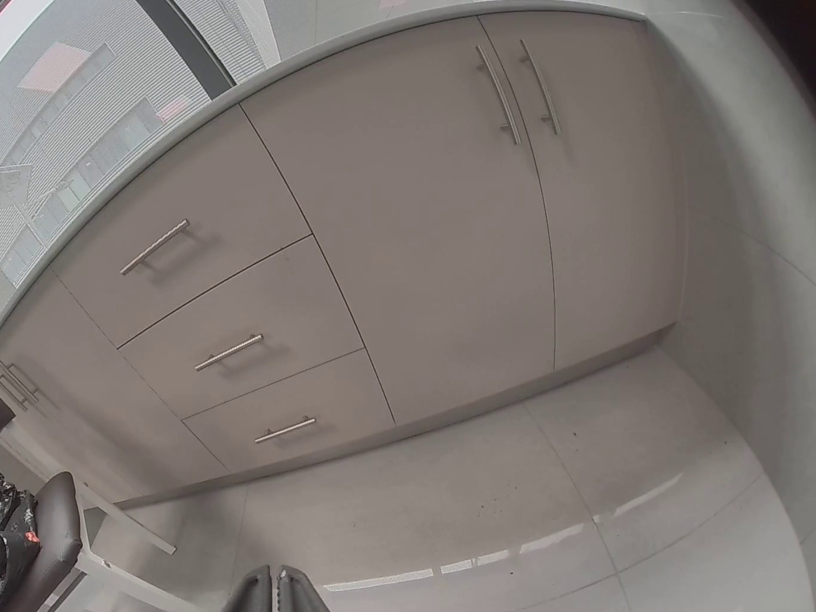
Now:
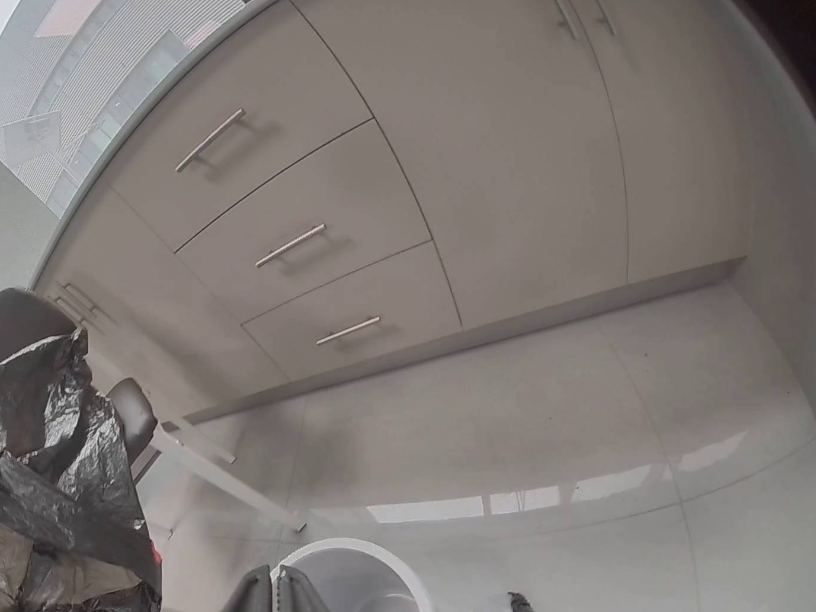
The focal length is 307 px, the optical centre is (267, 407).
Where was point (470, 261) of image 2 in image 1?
[400, 366]
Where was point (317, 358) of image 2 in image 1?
[256, 453]
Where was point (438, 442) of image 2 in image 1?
[374, 535]
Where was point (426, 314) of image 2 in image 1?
[360, 414]
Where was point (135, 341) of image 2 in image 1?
[75, 426]
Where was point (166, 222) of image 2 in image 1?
[110, 319]
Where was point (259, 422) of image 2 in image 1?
[200, 510]
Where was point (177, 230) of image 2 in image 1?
[120, 328]
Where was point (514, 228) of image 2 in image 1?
[442, 335]
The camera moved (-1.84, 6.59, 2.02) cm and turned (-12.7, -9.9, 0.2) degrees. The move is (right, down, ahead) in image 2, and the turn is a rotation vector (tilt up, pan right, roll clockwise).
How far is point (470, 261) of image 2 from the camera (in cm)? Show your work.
Same point in image 1: (400, 366)
Lens distortion: too large to triangulate
Depth by eye ≈ 45.6 cm
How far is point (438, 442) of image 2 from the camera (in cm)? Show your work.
Same point in image 1: (374, 535)
Lens distortion: too large to triangulate
Depth by eye ≈ 59.7 cm
